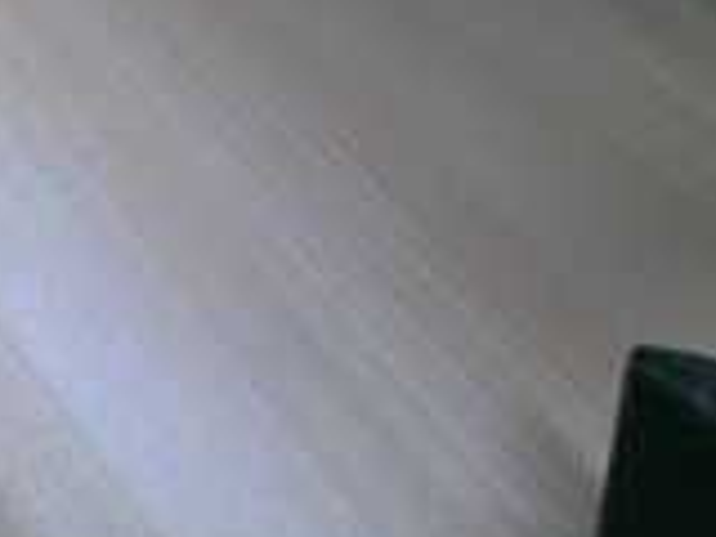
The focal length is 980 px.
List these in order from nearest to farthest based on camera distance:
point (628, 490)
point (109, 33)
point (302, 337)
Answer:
point (628, 490) → point (302, 337) → point (109, 33)

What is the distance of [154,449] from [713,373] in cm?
5.3

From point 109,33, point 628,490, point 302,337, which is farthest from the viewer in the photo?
point 109,33

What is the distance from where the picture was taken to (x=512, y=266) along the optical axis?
12.5cm

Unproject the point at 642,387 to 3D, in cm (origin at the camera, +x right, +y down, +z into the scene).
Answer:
(2.3, 1.0, 8.9)

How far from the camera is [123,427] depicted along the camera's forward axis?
0.10 meters

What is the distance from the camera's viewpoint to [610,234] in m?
0.13

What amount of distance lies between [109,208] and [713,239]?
0.244 feet

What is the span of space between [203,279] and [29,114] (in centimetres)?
3.4

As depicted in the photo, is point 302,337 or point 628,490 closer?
point 628,490

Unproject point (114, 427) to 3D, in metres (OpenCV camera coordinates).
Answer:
(-0.027, 0.017, 0.104)

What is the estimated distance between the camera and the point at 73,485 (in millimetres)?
99

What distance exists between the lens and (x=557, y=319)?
0.12 metres

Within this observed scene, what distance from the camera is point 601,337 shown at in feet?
0.40

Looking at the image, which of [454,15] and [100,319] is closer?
[100,319]

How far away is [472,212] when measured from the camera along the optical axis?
0.423 feet

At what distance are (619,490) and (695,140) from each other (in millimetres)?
64

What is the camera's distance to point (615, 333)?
0.403ft

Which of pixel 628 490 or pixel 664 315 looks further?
pixel 664 315

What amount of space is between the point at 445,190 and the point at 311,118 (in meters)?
0.02

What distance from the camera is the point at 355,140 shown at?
5.20 inches

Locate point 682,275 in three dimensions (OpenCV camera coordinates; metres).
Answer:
(0.038, 0.001, 0.129)
